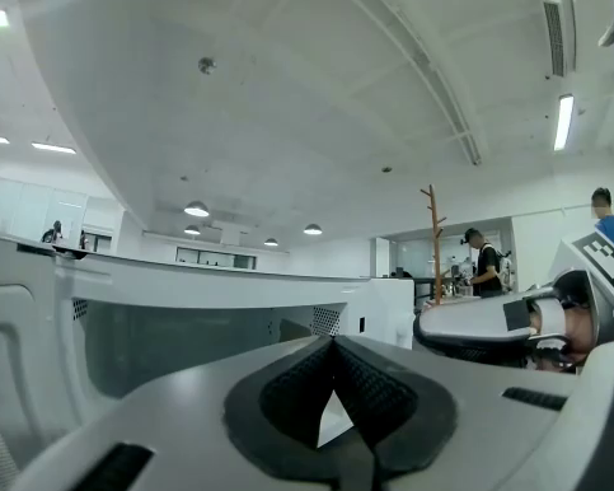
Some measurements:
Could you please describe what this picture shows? It is a wide-angle view from a gripper in front of an open, white microwave-like appliance, in a bright white room with people in the background.
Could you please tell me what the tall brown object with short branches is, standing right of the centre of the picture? It looks like a wooden coat stand.
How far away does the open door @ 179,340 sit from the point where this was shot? ~0.319m
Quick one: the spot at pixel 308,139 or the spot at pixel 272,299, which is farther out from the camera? The spot at pixel 308,139
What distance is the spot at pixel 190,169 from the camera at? ~4.045m
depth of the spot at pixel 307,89 ~2.324m
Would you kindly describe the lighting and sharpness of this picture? The room is brightly lit with cool white light, and the image is a little soft.
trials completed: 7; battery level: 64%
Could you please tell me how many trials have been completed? 7 trials
